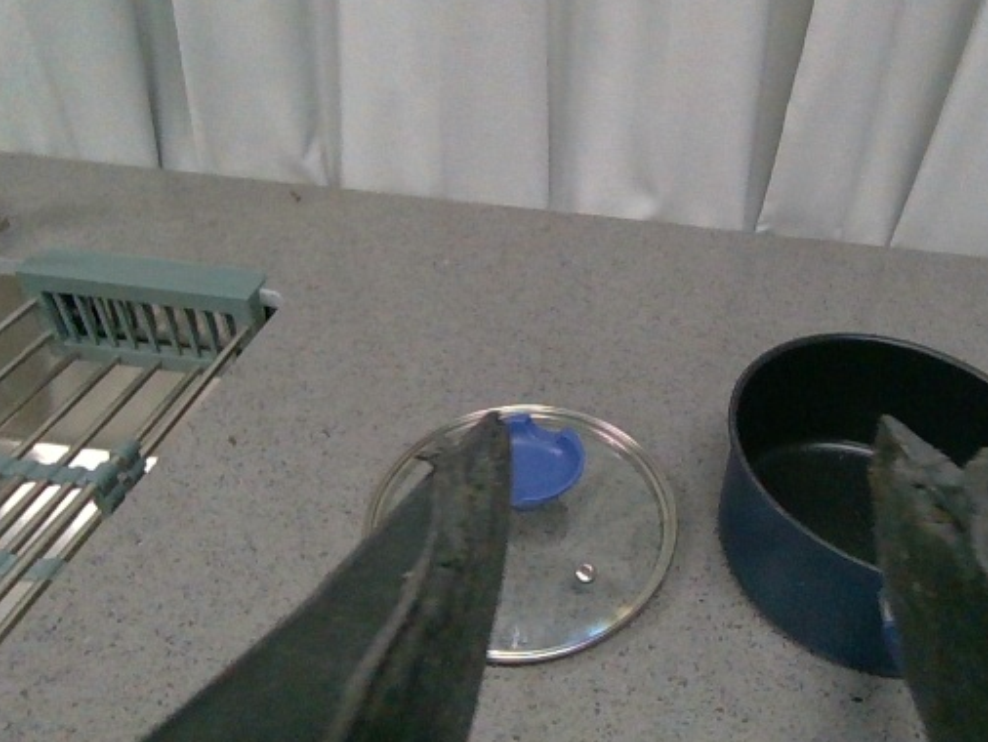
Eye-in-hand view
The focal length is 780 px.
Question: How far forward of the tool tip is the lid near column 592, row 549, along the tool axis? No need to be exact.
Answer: 21 cm

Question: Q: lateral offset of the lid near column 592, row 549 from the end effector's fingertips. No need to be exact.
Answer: 2 cm left

